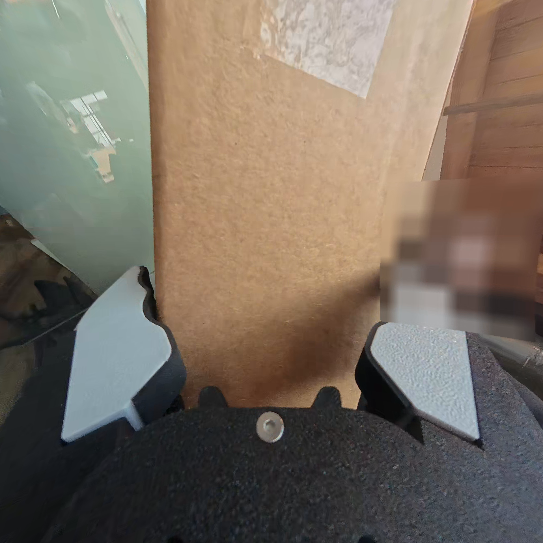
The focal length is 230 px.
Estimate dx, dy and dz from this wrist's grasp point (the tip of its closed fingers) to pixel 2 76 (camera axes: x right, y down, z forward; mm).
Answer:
(-704, -501, 453)

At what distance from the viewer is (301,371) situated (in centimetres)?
11.1

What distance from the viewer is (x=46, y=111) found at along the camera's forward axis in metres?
0.656

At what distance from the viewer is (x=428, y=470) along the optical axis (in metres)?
0.043

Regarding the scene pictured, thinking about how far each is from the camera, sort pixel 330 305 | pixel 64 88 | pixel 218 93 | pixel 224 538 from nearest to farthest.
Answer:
pixel 224 538
pixel 218 93
pixel 330 305
pixel 64 88

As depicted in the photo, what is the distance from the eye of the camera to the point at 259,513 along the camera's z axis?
39mm

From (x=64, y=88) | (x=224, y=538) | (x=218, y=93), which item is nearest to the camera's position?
(x=224, y=538)

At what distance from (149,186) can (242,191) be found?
3.122 ft

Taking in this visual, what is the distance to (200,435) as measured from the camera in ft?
0.158

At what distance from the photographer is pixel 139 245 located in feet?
3.008

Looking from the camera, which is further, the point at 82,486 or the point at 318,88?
the point at 318,88

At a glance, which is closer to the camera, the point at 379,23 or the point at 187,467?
the point at 187,467

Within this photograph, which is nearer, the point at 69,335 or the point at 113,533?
the point at 113,533

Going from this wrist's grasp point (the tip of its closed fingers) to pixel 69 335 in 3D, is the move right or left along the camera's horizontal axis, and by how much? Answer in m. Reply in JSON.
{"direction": "left", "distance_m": 0.066}

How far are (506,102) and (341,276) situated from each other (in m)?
1.813

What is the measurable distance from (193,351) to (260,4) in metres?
0.114

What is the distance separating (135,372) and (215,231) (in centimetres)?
4.9

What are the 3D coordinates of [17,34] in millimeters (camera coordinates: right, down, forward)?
(-650, -607, 584)

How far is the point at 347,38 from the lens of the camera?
6.8 centimetres

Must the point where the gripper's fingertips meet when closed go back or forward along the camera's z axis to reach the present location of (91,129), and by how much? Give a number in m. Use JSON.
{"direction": "forward", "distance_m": 0.573}

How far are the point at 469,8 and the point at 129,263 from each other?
3.507 ft

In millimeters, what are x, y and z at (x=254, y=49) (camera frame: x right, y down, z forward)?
(-5, -63, 64)

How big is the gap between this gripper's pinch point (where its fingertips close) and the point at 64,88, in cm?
94.0

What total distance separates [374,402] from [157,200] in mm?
93

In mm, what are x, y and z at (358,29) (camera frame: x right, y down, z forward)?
(26, -72, 68)

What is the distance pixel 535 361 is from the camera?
1.368 m

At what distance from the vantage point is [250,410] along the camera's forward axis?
0.052m
